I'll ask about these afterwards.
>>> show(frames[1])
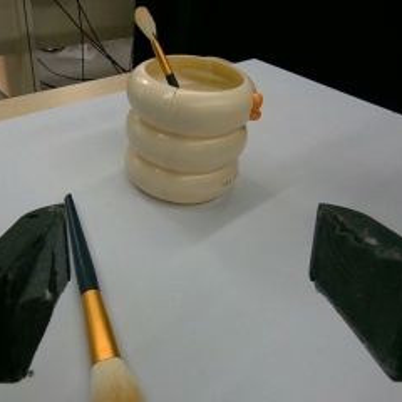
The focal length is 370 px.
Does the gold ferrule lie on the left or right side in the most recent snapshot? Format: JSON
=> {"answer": "left"}
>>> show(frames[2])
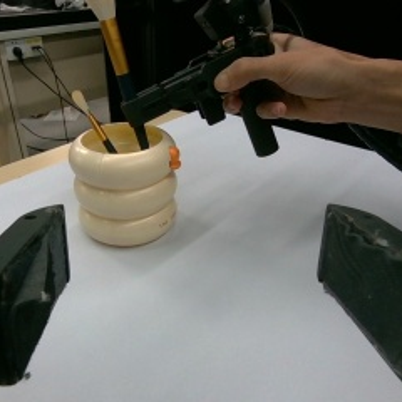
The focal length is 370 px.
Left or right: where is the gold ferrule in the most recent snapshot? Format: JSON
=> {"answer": "left"}
